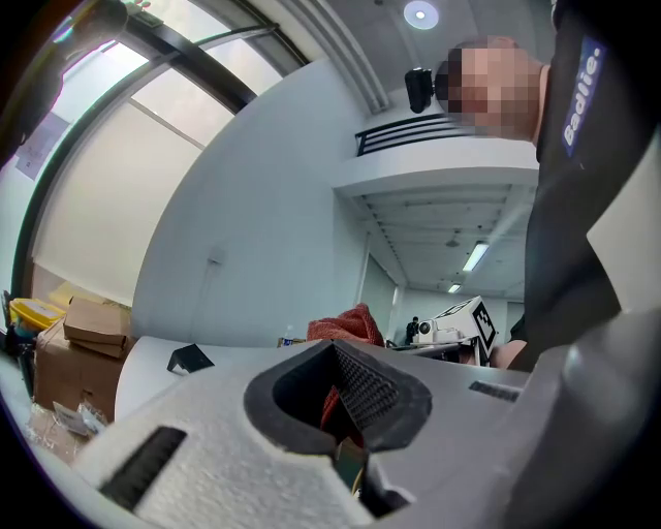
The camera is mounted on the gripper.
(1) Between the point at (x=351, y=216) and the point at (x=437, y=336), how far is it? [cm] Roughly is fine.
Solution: 183
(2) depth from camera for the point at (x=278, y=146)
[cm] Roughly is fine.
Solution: 99
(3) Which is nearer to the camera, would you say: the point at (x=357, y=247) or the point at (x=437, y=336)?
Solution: point at (x=437, y=336)
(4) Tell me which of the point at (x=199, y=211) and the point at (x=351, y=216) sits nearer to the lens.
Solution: point at (x=199, y=211)
